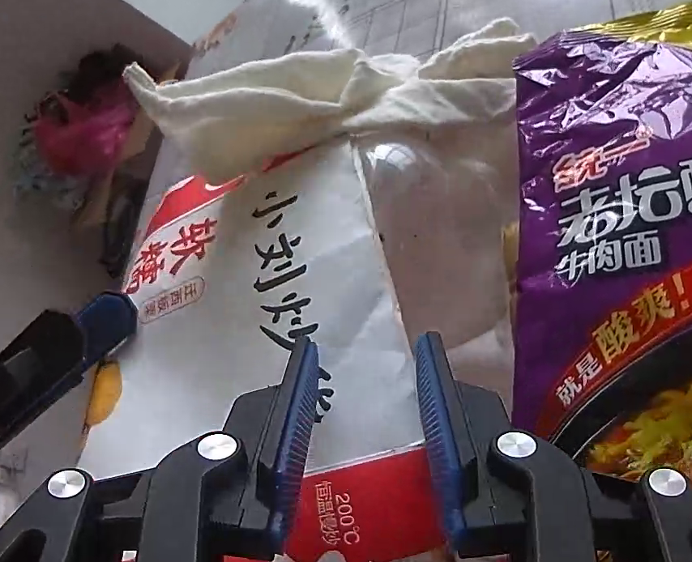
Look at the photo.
From the camera, how far is the pink bag at (79, 127), in inches? No need to be exact. Answer in a sentence. -> Along the camera's viewing axis, the pink bag at (79, 127) is 41 inches out.
What's the distance to pixel (112, 138) from the camera position, in inches? No need to be exact. Answer in a sentence. -> The camera is separated from pixel (112, 138) by 42 inches.
What's the depth of pixel (653, 5) in this frame, in inches? No need to be exact. Answer in a sentence. -> In this image, the depth of pixel (653, 5) is roughly 6 inches.
Determine the distance from pixel (112, 138) to pixel (91, 142). I need it in inches. No need to be exact. Answer in a sentence. -> The distance of pixel (112, 138) from pixel (91, 142) is about 2 inches.
